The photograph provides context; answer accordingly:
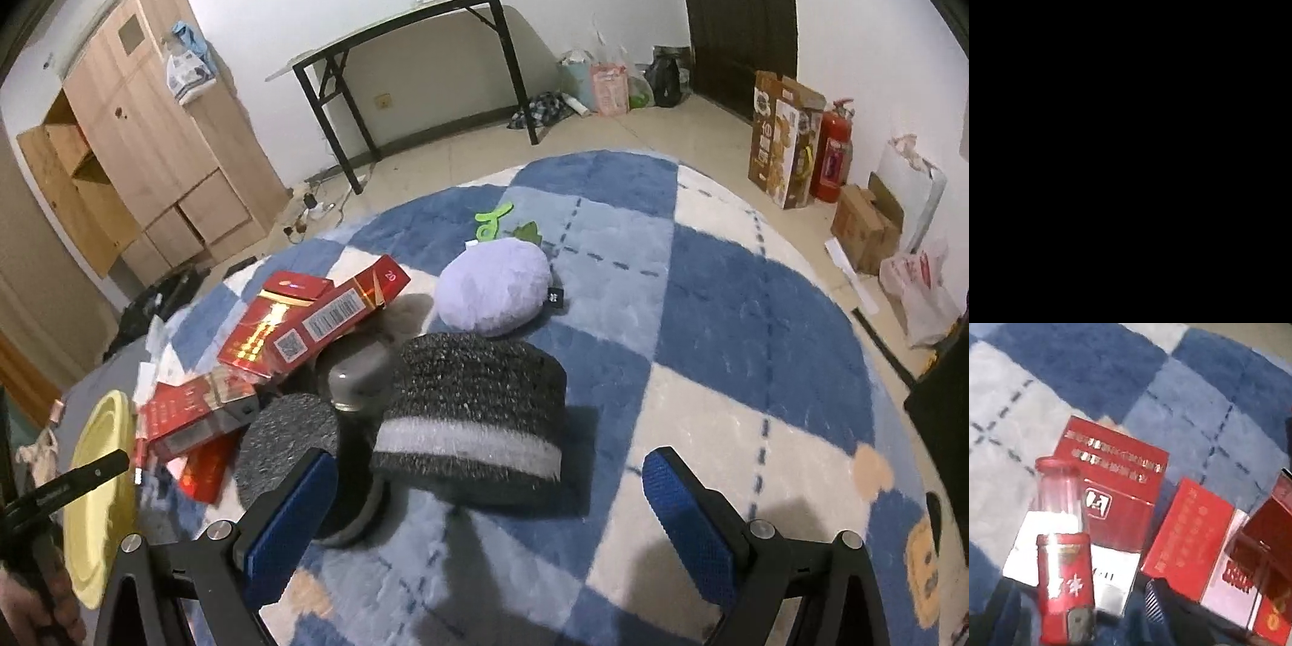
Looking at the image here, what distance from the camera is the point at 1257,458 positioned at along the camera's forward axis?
220 mm

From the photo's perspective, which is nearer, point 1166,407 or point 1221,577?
point 1221,577

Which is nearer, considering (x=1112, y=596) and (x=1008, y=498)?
(x=1112, y=596)

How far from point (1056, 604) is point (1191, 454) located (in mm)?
125

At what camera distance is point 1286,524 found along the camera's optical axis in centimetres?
12.8

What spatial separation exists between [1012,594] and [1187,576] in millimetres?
78

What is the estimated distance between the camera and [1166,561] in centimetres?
14.5

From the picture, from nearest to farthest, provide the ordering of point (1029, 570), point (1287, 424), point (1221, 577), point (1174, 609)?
1. point (1174, 609)
2. point (1029, 570)
3. point (1221, 577)
4. point (1287, 424)

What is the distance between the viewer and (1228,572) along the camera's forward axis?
0.151m

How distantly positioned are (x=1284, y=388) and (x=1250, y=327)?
144.8 cm

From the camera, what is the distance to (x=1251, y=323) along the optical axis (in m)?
1.495

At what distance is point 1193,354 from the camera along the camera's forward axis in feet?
0.841

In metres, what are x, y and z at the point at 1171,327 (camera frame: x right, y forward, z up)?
(0.038, 0.268, 0.133)

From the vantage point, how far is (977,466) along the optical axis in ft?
0.543

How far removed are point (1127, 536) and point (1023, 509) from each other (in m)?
0.056

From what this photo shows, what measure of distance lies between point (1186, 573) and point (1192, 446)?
0.297ft

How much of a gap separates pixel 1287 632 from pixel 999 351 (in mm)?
239

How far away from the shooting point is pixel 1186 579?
0.471 feet

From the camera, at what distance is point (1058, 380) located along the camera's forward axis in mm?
205

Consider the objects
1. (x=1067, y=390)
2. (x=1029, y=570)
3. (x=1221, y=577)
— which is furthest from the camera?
(x=1067, y=390)

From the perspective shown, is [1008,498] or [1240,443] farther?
[1240,443]

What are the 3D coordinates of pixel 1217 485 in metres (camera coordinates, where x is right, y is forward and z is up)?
(0.052, 0.200, 0.000)

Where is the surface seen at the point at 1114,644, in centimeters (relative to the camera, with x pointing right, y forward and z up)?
(-0.6, 14.3, -7.3)
